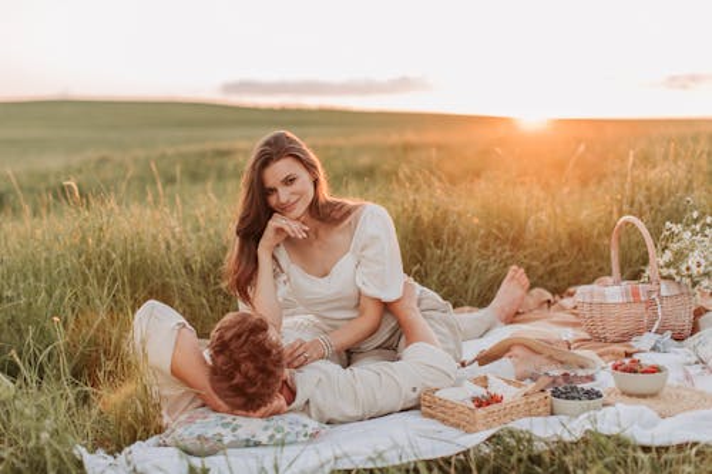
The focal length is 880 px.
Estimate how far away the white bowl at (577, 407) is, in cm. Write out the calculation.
Edge pixels: (551, 406), (602, 407)
Physical span ≈ 20.2 cm
Span in the image = √((602 - 551)² + (407 - 406)²) = 51 px
Distance = focal length × physical span / span in the image = 880 × 20.2 / 51 = 348.5 cm
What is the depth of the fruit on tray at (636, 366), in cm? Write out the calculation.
Edge pixels: (611, 365), (662, 367)
Physical span ≈ 22.0 cm
Span in the image = √((662 - 611)² + (367 - 365)²) = 51 px
Distance = focal length × physical span / span in the image = 880 × 22.0 / 51 = 379.6 cm
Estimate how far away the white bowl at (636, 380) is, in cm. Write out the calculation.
Edge pixels: (613, 379), (668, 376)
Physical span ≈ 23.2 cm
Span in the image = √((668 - 613)² + (379 - 376)²) = 55 px
Distance = focal length × physical span / span in the image = 880 × 23.2 / 55 = 371.2 cm
